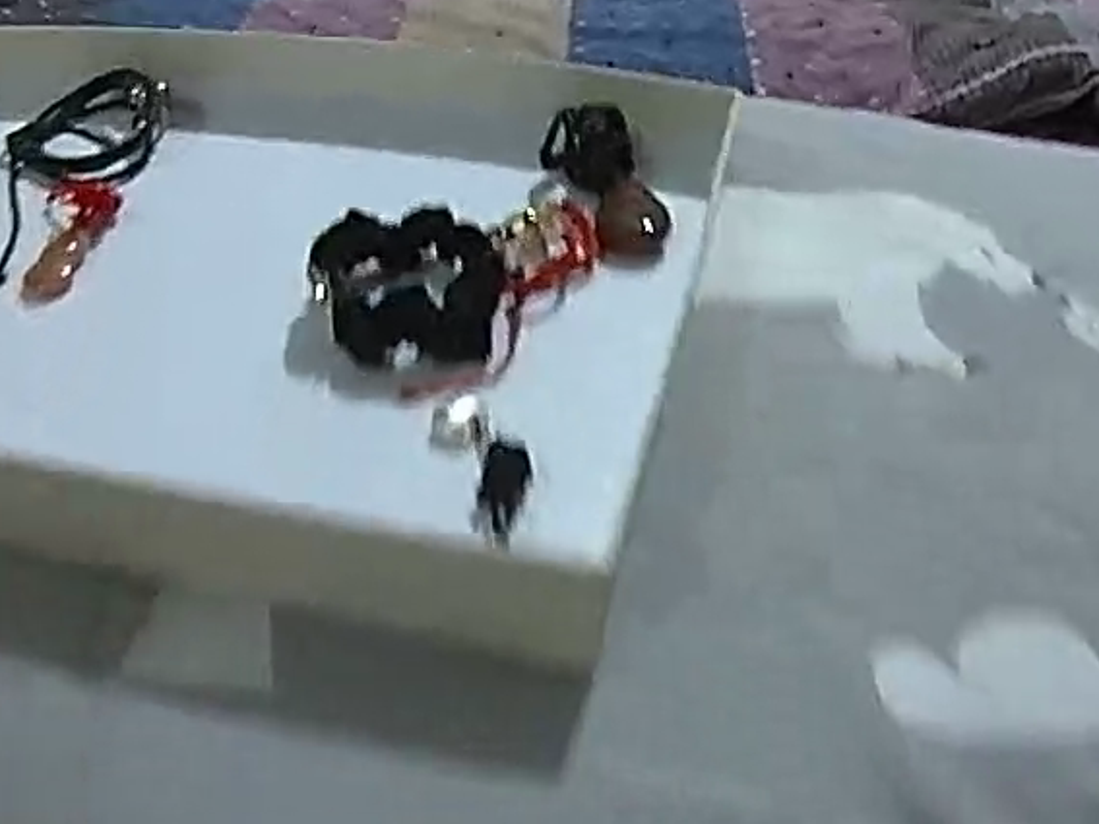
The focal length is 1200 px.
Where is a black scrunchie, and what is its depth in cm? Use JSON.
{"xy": [417, 285], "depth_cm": 32.1}
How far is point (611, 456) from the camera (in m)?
0.308
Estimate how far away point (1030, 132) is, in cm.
103.3
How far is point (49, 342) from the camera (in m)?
0.323
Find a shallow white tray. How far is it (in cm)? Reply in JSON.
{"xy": [169, 425], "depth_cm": 30.2}
